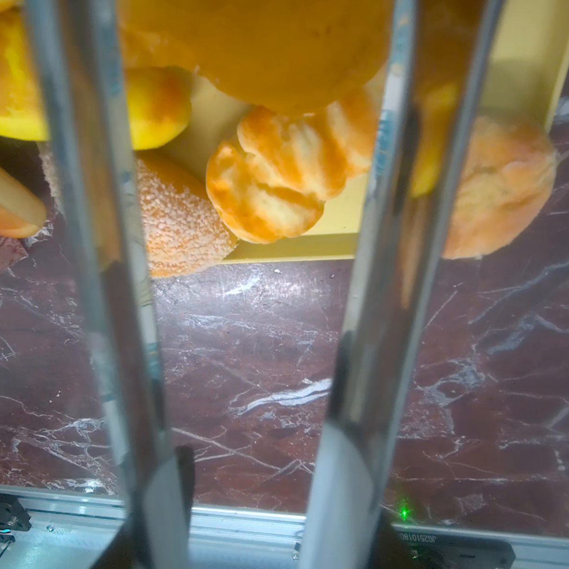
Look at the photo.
Operator: What lateral offset do the fingertips have to make up to be aligned with the large orange bun located at (x=273, y=44)? I need it in mm. A rough figure will do.
Robot: right 4 mm
Operator: i need the depth for the large orange bun located at (x=273, y=44)
1) 192 mm
2) 417 mm
3) 88 mm
4) 905 mm
Robot: 3) 88 mm
Operator: Up or down in the image to point at the large orange bun located at (x=273, y=44)?
1) up
2) down
Robot: 1) up
